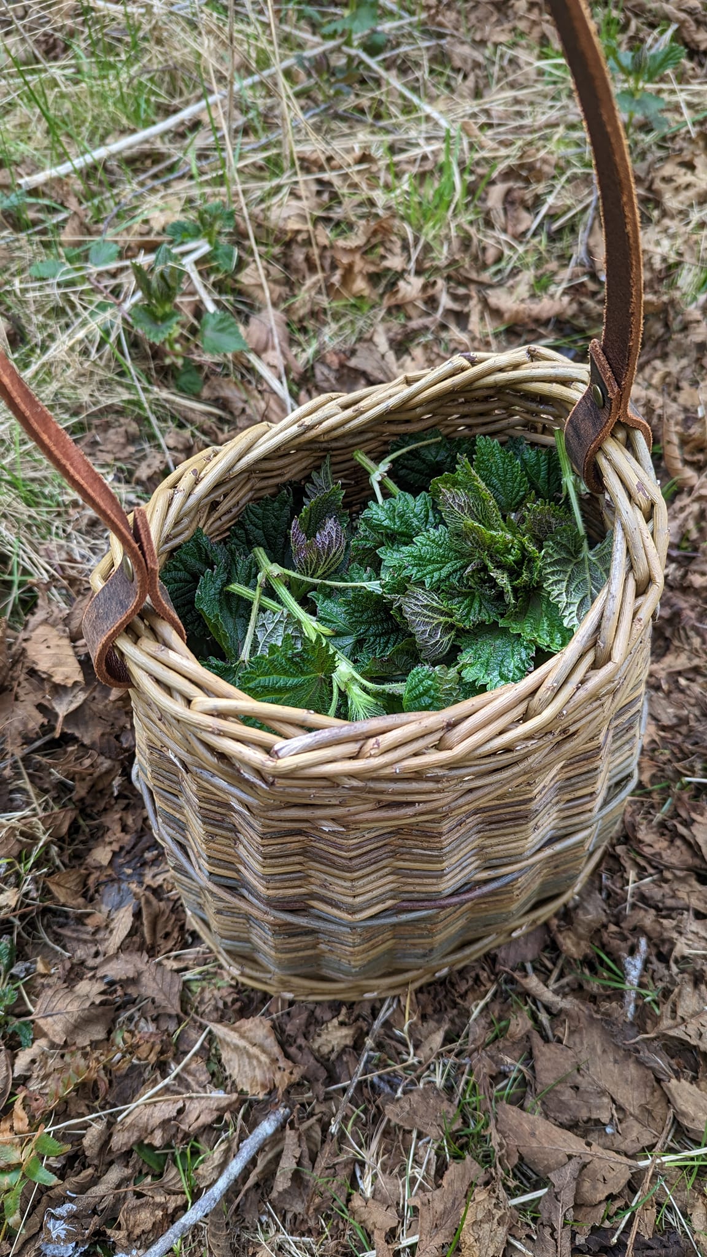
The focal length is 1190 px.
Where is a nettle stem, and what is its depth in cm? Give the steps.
Location: (321, 631)
Edge pixels: (253, 551), (370, 703)
Apparent span = sqrt((370 - 253)**2 + (703 - 551)**2) = 192 px
True span ~ 9.3 cm
Distance = focal length * true span / apparent span = 1190 * 9.3 / 192 = 57.6 cm
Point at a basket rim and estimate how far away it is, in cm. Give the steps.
Location: (469, 713)
Edge pixels: (132, 688), (661, 496)
Apparent span = sqrt((661 - 132)**2 + (688 - 496)**2) = 563 px
True span ~ 23.8 cm
Distance = focal length * true span / apparent span = 1190 * 23.8 / 563 = 50.3 cm
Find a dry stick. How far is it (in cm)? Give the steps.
Location: (193, 112)
Edge pixels: (15, 184), (404, 21)
Apparent span = sqrt((404 - 15)**2 + (184 - 21)**2) = 422 px
True span ~ 34.0 cm
Distance = focal length * true span / apparent span = 1190 * 34.0 / 422 = 95.9 cm
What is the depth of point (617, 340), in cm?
52.0
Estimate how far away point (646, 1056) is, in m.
0.593
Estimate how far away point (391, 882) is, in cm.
52.9
